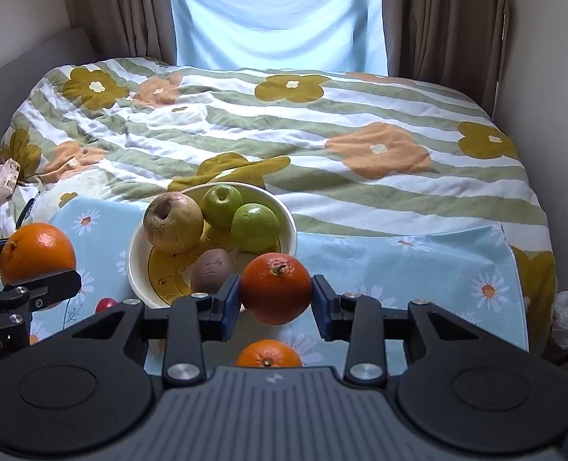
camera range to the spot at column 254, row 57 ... 55.8 inches.
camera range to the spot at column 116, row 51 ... 51.5 inches.
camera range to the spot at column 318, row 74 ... 43.6 inches.
